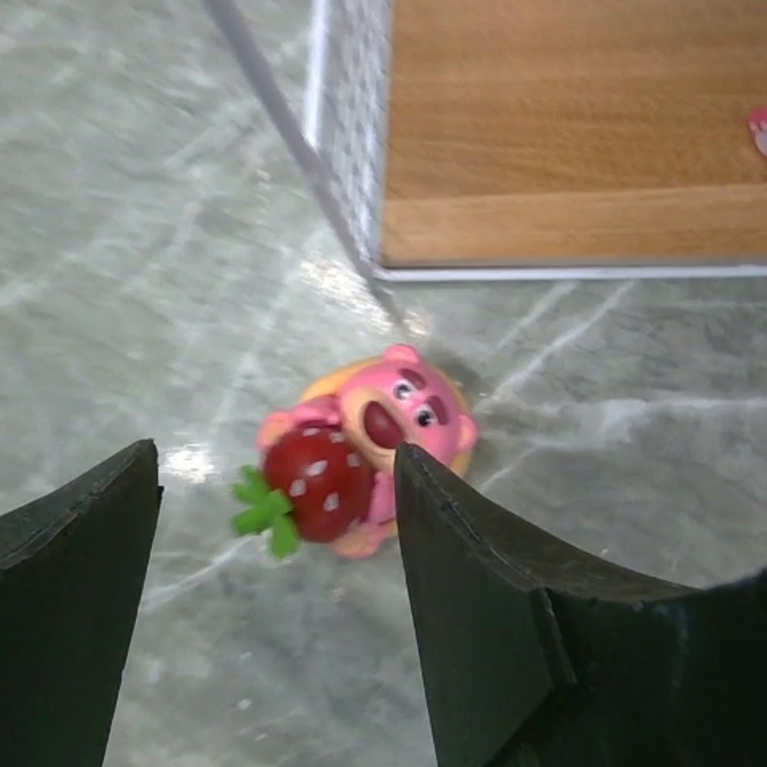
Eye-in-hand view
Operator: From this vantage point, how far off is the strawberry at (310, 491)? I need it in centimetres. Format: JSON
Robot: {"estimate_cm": 15.4}
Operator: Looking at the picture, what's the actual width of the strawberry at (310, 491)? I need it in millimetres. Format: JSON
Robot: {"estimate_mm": 34}
